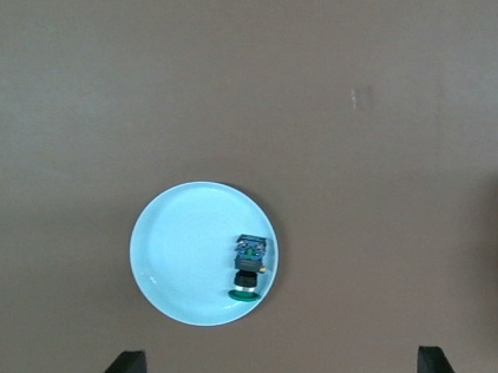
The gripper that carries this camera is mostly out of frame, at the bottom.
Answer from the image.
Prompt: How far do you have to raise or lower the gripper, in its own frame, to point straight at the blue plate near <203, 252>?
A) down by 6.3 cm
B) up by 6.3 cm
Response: A

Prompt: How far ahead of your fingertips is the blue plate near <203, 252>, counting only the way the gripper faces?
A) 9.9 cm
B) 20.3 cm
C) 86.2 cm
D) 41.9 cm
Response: D

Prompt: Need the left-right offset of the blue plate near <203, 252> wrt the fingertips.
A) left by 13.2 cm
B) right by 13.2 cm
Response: A

